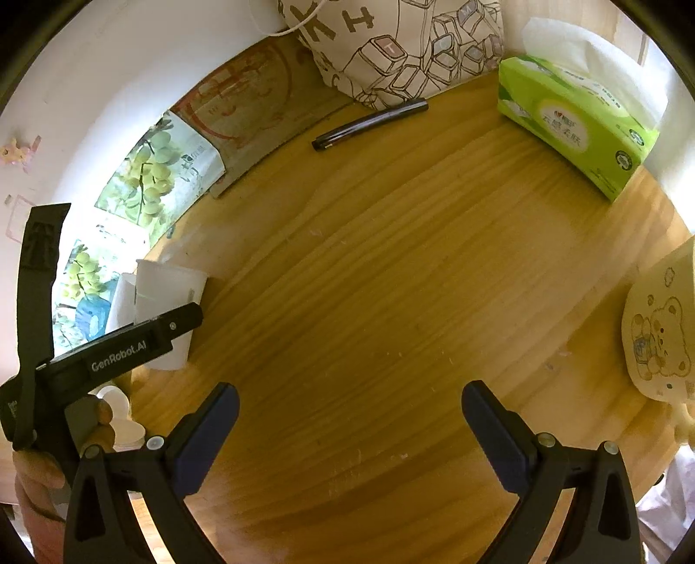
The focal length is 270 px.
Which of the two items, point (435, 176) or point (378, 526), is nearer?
point (378, 526)

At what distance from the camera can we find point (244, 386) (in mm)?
187

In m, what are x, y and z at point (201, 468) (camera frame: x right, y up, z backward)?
(-0.051, -0.055, -0.068)

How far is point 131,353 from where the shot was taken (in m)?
0.104

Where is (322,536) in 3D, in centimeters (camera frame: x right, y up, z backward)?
(-2.2, -16.9, -14.2)

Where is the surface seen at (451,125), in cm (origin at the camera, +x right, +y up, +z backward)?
(8.6, 15.8, -18.2)

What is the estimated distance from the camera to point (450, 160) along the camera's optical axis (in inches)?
6.89

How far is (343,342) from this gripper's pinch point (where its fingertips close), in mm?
44

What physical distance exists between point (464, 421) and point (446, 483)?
0.042 m

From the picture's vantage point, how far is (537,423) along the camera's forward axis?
12.1 centimetres

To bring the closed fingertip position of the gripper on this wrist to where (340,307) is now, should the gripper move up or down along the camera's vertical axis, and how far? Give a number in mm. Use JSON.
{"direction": "up", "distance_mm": 36}

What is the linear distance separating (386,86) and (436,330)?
0.206 m

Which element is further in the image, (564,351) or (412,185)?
(412,185)

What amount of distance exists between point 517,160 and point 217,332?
0.284m

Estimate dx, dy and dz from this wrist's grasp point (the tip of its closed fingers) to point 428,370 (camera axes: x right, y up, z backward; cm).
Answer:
(4.4, -0.2, -2.1)

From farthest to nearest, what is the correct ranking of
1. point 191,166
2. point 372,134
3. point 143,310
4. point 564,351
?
point 191,166 → point 372,134 → point 143,310 → point 564,351

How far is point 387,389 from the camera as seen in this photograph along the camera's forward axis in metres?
0.156

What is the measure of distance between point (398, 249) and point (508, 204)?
88 mm

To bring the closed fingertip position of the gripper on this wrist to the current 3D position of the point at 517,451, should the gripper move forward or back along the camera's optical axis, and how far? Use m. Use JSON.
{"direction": "back", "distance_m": 0.068}

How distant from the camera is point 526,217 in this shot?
0.149 m

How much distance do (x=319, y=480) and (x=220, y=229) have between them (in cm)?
23.8

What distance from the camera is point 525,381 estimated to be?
13.0 centimetres

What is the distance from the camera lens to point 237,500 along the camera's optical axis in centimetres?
16.8

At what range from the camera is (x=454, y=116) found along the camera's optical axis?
0.601 feet

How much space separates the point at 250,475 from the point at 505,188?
0.292 meters

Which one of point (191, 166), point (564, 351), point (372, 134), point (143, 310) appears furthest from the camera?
point (191, 166)

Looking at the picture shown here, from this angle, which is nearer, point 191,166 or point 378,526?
point 378,526
